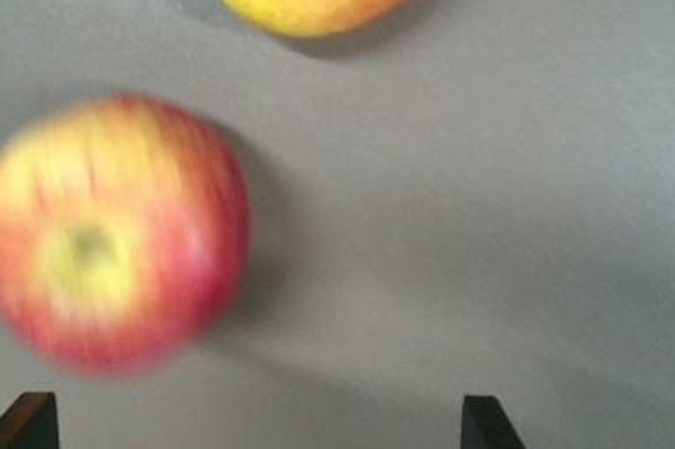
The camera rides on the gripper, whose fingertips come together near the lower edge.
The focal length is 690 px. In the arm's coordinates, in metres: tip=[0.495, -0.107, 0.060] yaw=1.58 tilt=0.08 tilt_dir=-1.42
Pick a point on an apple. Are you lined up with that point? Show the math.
Apple: at (113, 220)
Where the gripper would land: (289, 336)
Offset right in the image ≈ -0.036 m
Offset up in the image ≈ 0.051 m
Image right, in the arm's axes = (cos(yaw), sin(yaw)) = (cos(1.58), sin(1.58)) = (-0.009, 1.000)
Image up, in the arm's axes = (-sin(yaw), cos(yaw)) = (-1.000, -0.009)
Move = offset right · image right + offset up · image up = -0.036 · (-0.009, 1.000) + 0.051 · (-1.000, -0.009) = (-0.051, -0.036) m
Goal = tip + move = (0.495, -0.107) + (-0.051, -0.036) = (0.444, -0.143) m
Length of the move = √((-0.051)² + (-0.036)²) = 0.062 m
Lined up (within 0.02 m)? 0.062 ≥ 0.02, so no
